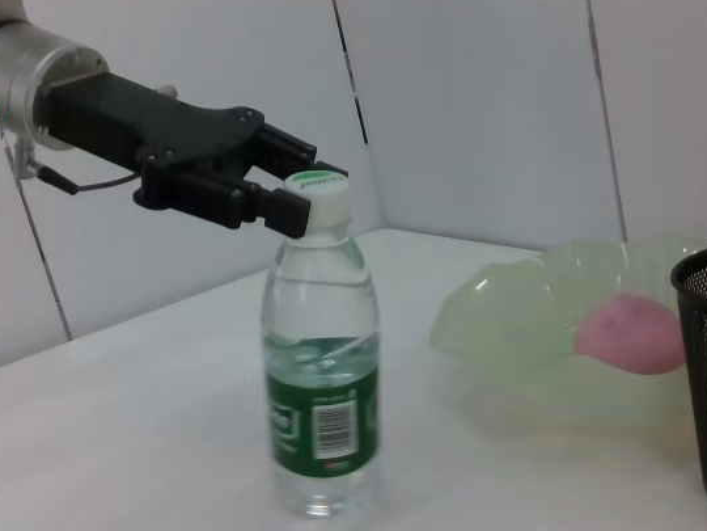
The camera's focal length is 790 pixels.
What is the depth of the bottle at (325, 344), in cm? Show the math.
Physical span ≈ 5.6 cm
Edges: (263, 344), (377, 344)
Apparent span = 377 − 263 = 114 px
Distance = focal length × physical span / apparent span = 790 × 5.6 / 114 = 38.8 cm
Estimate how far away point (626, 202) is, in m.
0.69
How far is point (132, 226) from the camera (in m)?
0.87
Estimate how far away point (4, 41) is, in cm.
39.7
